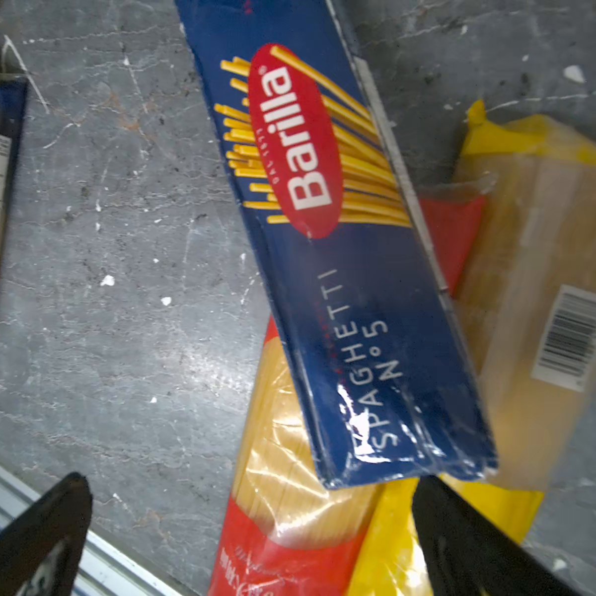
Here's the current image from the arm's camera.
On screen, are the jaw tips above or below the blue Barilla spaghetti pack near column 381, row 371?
below
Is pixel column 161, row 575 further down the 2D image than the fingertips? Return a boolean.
true
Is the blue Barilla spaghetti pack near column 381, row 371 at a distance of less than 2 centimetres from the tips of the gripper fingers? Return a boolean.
false
